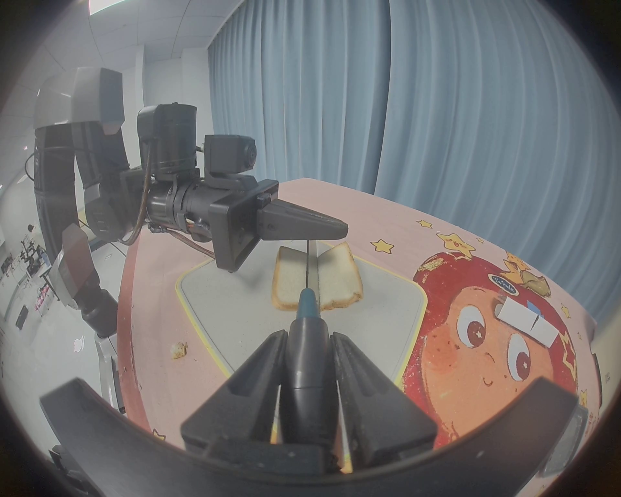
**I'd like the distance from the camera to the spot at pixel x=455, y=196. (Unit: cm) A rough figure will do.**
Roughly 61 centimetres.

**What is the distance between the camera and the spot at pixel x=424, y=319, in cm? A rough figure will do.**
Roughly 14 centimetres.

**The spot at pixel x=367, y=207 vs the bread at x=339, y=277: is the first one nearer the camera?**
No

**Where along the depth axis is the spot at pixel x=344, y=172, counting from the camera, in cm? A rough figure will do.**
I'd say 100 centimetres.

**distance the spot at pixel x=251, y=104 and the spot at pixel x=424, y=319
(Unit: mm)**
I get 2082 millimetres.

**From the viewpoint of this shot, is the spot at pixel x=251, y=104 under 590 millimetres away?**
No

